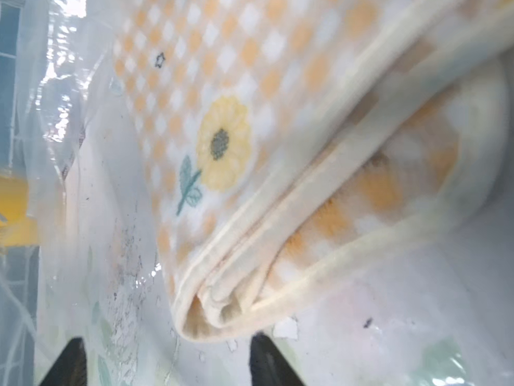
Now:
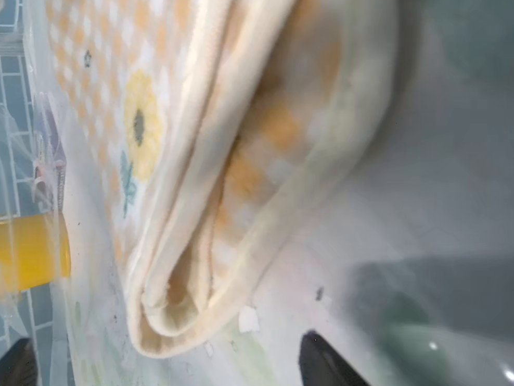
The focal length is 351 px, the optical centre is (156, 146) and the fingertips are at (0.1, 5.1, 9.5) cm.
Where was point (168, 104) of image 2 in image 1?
[266, 139]
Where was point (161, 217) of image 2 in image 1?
[241, 230]
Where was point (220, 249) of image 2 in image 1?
[285, 268]
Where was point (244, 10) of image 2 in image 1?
[376, 97]
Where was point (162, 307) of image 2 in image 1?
[225, 303]
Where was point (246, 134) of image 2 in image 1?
[344, 188]
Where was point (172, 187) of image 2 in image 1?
[262, 209]
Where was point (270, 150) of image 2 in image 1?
[365, 207]
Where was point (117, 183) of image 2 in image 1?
[173, 181]
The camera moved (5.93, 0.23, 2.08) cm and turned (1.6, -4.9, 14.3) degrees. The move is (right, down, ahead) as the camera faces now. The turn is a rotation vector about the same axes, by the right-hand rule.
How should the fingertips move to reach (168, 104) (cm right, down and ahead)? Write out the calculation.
In image 1: (266, 139)
Lens distortion: small
Corrected for the turn = (266, 139) rotated by (-1.6, 4.9, -14.3) degrees = (295, 117)
Disparity in x = 295 - 168 = 127 px
Pixels from centre = 295 - 156 = 139 px
Depth = (focal length × move right - pixels from centre × move ahead) / disparity = (351 × 5.93 - 139 × 2.08) / 127 = (2081.43 - 289.12) / 127 = 1792.31 / 127 = 14.1 cm
Right of the camera = (x - centre x) × depth / focal length = (168 - 156) × 14.1 / 351 = 0.5 cm
Down from the camera = (y - centre y) × depth / focal length = (104 - 146) × 14.1 / 351 = -1.7 cm
Offset = (right, down, depth) - fingertips = (0.5, -1.7, 14.1) - (0.1, 5.1, 9.5) = (0.4, -6.8, 4.6) cm
Would the fingertips close on that exact spot? no
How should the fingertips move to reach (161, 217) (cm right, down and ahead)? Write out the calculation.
In image 1: (241, 230)
Lens distortion: small
Corrected for the turn = (241, 230) rotated by (-1.6, 4.9, -14.3) degrees = (294, 215)
Disparity in x = 294 - 161 = 133 px
Pixels from centre = 294 - 156 = 138 px
Depth = (focal length × move right - pixels from centre × move ahead) / disparity = (351 × 5.93 - 138 × 2.08) / 133 = (2081.43 - 287.04) / 133 = 1794.39 / 133 = 13.5 cm
Right of the camera ≈ 0.2 cm
Down from the camera ≈ 2.5 cm
Offset = (right, down, depth) - fingertips = (0.2, 2.5, 13.5) - (0.1, 5.1, 9.5) = (0.1, -2.6, 4.0) cm
Would the fingertips close on that exact spot? no
